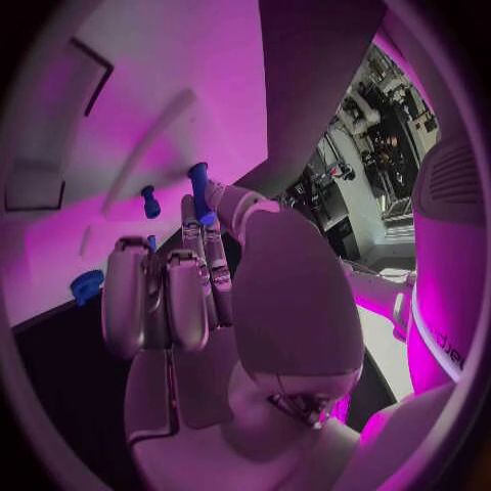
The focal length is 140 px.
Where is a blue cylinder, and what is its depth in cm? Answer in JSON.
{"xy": [152, 209], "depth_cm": 9.8}
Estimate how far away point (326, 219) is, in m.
1.25
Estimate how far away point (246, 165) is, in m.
0.19
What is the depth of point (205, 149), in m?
0.11
